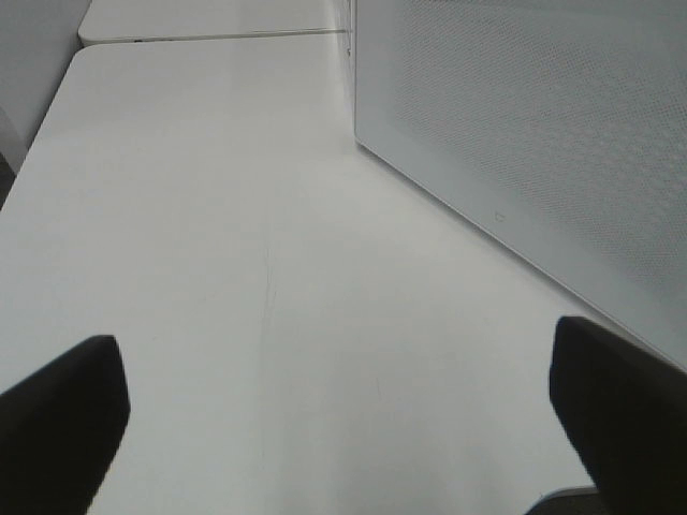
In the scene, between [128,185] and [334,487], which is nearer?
[334,487]

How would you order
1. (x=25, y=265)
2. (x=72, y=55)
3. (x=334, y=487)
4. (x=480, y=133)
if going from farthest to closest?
(x=72, y=55) → (x=25, y=265) → (x=480, y=133) → (x=334, y=487)

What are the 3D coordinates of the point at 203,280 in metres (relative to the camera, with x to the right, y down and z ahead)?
(-0.116, 0.039, 0.448)

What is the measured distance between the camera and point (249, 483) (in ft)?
1.120

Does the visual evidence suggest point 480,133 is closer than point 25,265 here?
Yes

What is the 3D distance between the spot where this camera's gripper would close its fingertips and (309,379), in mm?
277

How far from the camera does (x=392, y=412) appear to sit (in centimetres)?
36.9

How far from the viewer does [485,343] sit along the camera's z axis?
40.2 centimetres

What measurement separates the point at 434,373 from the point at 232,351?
0.498 ft

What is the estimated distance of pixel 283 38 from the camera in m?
0.710

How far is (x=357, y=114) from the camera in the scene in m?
0.516

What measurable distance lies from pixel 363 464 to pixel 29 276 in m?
0.321

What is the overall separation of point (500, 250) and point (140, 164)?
36.6 cm

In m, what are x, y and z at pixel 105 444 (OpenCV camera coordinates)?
(-0.049, 0.044, 0.111)

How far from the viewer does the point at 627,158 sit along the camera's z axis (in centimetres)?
32.0

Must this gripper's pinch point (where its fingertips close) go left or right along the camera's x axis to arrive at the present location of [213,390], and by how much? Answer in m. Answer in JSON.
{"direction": "left", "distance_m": 0.092}

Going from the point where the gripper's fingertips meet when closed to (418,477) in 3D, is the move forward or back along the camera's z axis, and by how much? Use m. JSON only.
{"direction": "forward", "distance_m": 0.220}

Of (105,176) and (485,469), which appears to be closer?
(485,469)

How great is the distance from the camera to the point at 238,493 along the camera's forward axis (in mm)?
338

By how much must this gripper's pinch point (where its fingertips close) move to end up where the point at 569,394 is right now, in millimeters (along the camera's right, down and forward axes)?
(49, 2, -7)

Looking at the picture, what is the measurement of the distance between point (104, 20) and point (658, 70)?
719mm

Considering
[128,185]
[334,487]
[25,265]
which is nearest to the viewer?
[334,487]

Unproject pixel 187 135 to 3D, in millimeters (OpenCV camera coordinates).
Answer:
(-167, -107, 577)

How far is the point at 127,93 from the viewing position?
0.633m

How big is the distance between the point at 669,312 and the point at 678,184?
0.329 ft

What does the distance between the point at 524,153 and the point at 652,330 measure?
0.506ft

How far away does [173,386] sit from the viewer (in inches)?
15.19
